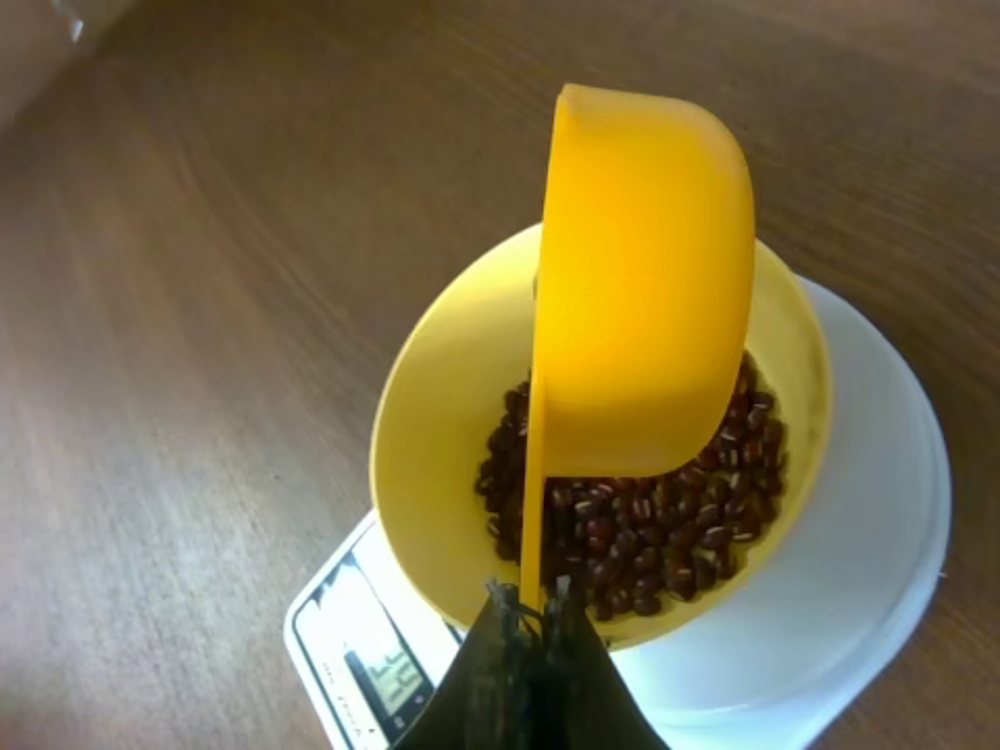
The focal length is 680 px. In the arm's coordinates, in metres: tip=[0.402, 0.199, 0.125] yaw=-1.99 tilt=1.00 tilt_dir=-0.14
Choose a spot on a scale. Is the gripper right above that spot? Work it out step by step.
Scale: pixel (782, 655)
Where the gripper would land: (687, 682)
Error right in the picture ≈ 0.024 m
Error up in the picture ≈ 0.005 m
Picture right, in the arm's axes = (cos(yaw), sin(yaw)) = (cos(-1.99), sin(-1.99)) = (-0.407, -0.913)
Picture up, in the arm's axes = (-sin(yaw), cos(yaw)) = (0.913, -0.407)
Move = error right × picture right + error up × picture up = 0.024 × (-0.407, -0.913) + 0.005 × (0.913, -0.407) = (-0.005, -0.024) m
Target = tip + move = (0.402, 0.199) + (-0.005, -0.024) = (0.397, 0.175) m
Distance to move = √((-0.005)² + (-0.024)²) = 0.025 m
Lined up (within 0.02 m)? 0.025 ≥ 0.02, so no
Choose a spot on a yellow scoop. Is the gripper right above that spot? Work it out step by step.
Yellow scoop: pixel (646, 248)
Where the gripper would land: (687, 682)
Error right in the picture ≈ 0.021 m (as if seen from straight overhead; perspective puts the point's pixel left of the landing spot)
Error up in the picture ≈ 0.054 m
Picture right, in the arm's axes = (cos(yaw), sin(yaw)) = (cos(-1.99), sin(-1.99)) = (-0.407, -0.913)
Picture up, in the arm's axes = (-sin(yaw), cos(yaw)) = (0.913, -0.407)
Move = error right × picture right + error up × picture up = 0.021 × (-0.407, -0.913) + 0.054 × (0.913, -0.407) = (0.041, -0.041) m
Target = tip + move = (0.402, 0.199) + (0.041, -0.041) = (0.443, 0.158) m
Distance to move = √(0.041² + (-0.041)²) = 0.058 m
Lined up (within 0.02 m)? 0.058 ≥ 0.02, so no
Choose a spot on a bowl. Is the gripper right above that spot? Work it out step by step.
Bowl: pixel (461, 361)
Where the gripper would land: (687, 682)
Error right in the picture ≈ -0.055 m
Error up in the picture ≈ 0.089 m
Picture right, in the arm's axes = (cos(yaw), sin(yaw)) = (cos(-1.99), sin(-1.99)) = (-0.407, -0.913)
Picture up, in the arm's axes = (-sin(yaw), cos(yaw)) = (0.913, -0.407)
Move = error right × picture right + error up × picture up = -0.055 × (-0.407, -0.913) + 0.089 × (0.913, -0.407) = (0.104, 0.014) m
Target = tip + move = (0.402, 0.199) + (0.104, 0.014) = (0.506, 0.213) m
Distance to move = √(0.104² + 0.014²) = 0.105 m
Lined up (within 0.02 m)? 0.105 ≥ 0.02, so no
